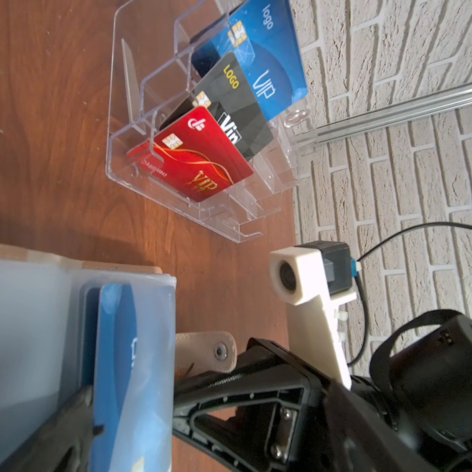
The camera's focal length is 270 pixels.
Along the direction of approach, how far does the black VIP card at (x=223, y=91) lie ahead of the tips in millimetres? A rough figure will do. Answer: About 108 mm.
lateral delta fingertips to the black VIP card at (x=223, y=91)
Use millimetres. A rough figure will do. Answer: Right by 6 mm.
Is the red VIP card at (x=196, y=161) located on the left relative to the gripper in this image? Return a boolean. Answer: True
Find how much the blue VIP card at (x=259, y=33) is above or below the end effector axis, per the wrist camera. Use millimetres. A rough figure will do. Answer: Up by 121 mm.
is the blue VIP card at (x=259, y=33) left of the jaws
Return a boolean. Answer: False
